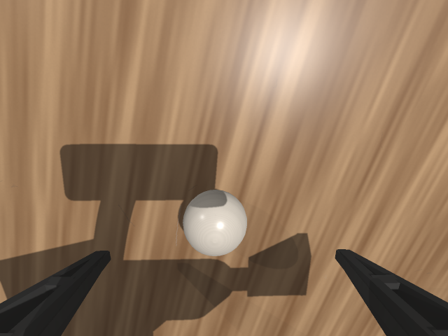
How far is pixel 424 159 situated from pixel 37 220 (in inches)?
7.35

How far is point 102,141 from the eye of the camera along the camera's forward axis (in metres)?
0.086

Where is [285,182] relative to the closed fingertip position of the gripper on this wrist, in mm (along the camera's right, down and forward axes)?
(29, -28, 15)

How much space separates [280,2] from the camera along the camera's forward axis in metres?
0.075

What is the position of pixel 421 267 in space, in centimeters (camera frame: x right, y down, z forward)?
(11.0, 5.6, 11.0)

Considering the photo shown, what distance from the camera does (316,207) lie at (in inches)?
3.86

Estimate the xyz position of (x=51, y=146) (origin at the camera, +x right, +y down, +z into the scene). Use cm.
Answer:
(-7.5, -0.9, 8.6)

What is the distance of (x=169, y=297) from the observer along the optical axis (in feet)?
0.360

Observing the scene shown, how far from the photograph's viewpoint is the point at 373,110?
0.283ft

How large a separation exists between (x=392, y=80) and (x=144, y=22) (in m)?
0.103

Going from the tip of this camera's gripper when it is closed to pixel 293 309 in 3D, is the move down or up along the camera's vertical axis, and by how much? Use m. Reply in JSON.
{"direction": "down", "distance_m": 0.048}

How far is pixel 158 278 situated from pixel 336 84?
128 millimetres

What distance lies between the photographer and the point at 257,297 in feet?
0.367

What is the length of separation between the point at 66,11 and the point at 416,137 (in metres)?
0.154

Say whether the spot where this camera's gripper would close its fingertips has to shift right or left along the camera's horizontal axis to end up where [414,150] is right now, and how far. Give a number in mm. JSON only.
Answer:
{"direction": "right", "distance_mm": 89}

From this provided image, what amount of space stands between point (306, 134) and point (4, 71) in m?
0.126

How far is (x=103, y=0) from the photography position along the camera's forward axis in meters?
0.073

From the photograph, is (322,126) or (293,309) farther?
(293,309)

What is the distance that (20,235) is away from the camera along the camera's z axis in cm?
9.7

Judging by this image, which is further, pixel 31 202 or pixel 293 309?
pixel 293 309

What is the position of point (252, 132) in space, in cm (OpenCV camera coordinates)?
(1.3, -1.6, 8.7)

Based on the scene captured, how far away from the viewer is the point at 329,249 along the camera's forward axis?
10.5cm

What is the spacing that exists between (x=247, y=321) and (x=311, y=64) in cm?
14.0

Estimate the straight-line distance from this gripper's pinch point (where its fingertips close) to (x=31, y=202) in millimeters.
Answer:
93
